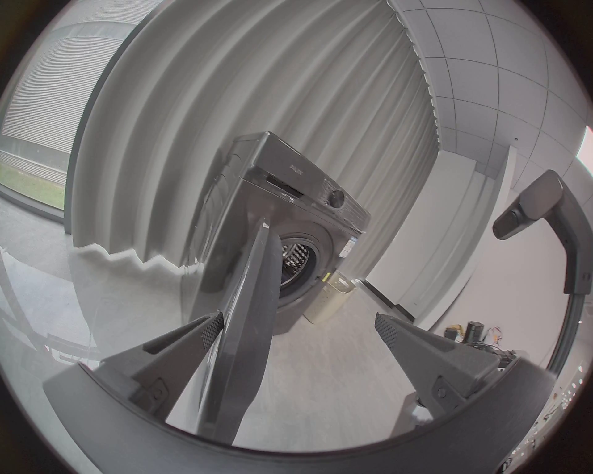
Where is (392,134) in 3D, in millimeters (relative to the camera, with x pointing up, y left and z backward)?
(971, -909, -1209)

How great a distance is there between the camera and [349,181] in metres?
1.234

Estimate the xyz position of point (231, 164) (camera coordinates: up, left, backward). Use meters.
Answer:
(0.233, 0.210, -0.472)

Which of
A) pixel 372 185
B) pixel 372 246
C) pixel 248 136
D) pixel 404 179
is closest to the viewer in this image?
pixel 248 136

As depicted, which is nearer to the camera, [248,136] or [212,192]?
[248,136]

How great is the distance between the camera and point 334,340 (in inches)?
40.74

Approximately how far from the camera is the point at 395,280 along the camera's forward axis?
7.727 feet

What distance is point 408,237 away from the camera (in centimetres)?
233.3

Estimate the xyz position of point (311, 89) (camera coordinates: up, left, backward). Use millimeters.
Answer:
(866, -91, -730)

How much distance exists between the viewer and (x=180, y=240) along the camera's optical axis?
0.774m

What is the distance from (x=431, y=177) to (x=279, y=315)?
3134 millimetres

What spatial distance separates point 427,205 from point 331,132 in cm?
233.4

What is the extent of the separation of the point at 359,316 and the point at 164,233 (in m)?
1.857

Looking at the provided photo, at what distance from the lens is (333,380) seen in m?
0.703

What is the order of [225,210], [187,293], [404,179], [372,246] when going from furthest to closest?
[372,246]
[404,179]
[187,293]
[225,210]

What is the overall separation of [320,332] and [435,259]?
2300 mm

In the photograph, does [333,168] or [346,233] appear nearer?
[346,233]

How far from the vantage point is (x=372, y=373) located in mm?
841

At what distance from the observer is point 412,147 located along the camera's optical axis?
150.5 centimetres

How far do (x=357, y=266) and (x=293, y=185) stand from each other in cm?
210.0

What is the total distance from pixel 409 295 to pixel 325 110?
2.843 m

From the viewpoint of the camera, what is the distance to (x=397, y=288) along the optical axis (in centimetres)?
231.0

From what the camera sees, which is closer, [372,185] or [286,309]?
[286,309]
